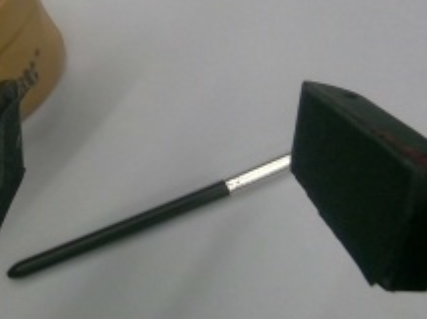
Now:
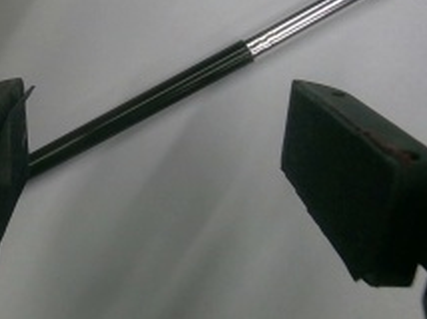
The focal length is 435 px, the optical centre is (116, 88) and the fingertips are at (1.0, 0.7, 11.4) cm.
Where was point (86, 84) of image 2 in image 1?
[115, 196]
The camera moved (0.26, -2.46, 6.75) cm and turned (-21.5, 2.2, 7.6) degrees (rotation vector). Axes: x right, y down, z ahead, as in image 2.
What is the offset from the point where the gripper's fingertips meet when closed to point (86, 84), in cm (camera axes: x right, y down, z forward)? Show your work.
Same point in image 1: (115, 196)
Lens distortion: small
Without the rotation = (115, 196) rotated by (21.5, -2.2, -7.6) degrees = (102, 31)
Disparity in y = 31 - 84 = -53 px
Pixels from centre = 31 - 88 = -57 px
Depth = (focal length * move down - pixels from centre * move ahead) / disparity = (435 * (-2.46) - (-57) * 6.75) / (-53) = (-1070.1 - (-384.75)) / (-53) = -685.35 / (-53) = 12.9 cm
Right of the camera = (x - centre x) * depth / focal length = (86 - 116) * 12.9 / 435 = -0.9 cm
Down from the camera = (y - centre y) * depth / focal length = (84 - 88) * 12.9 / 435 = -0.1 cm
From the fingertips = (right, down, depth) - fingertips = (-0.9, -0.1, 12.9) - (1.0, 0.7, 11.4) = (-1.9, -0.8, 1.5) cm
Is that point where the fingertips would close? no
